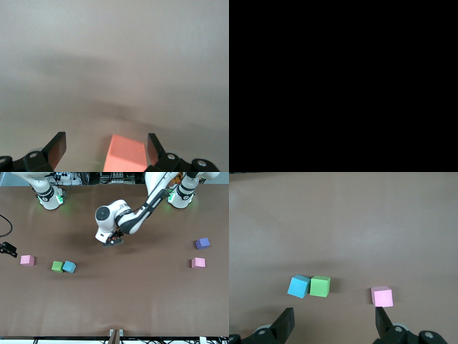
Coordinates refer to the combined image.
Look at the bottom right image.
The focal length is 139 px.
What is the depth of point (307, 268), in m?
0.546
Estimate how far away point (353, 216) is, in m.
0.530
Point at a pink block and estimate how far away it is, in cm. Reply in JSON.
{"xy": [383, 296], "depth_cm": 48.7}
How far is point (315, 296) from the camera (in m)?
0.552
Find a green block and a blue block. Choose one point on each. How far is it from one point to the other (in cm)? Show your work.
Green block: at (319, 286), depth ≈ 48.6 cm
Blue block: at (298, 286), depth ≈ 49.0 cm
Difference in the image plane ≈ 7.7 cm
Depth difference = 49.0 - 48.6 = 0.4 cm
Total distance = √(difference in the image plane² + depth difference²) = √(7.7² + 0.4²) = 7.7 cm
